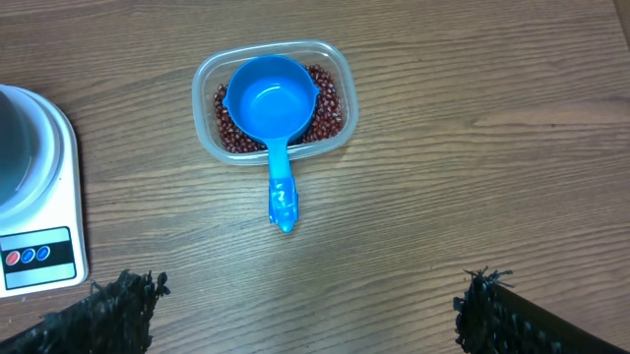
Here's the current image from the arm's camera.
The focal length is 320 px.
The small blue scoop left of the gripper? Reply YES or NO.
YES
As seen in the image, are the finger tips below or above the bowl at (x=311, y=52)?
below
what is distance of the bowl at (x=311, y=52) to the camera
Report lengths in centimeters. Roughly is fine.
33
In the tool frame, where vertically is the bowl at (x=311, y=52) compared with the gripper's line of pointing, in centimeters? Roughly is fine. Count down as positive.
-5
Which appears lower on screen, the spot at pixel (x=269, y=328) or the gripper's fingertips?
the spot at pixel (x=269, y=328)
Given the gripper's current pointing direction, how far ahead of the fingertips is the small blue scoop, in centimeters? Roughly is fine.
28
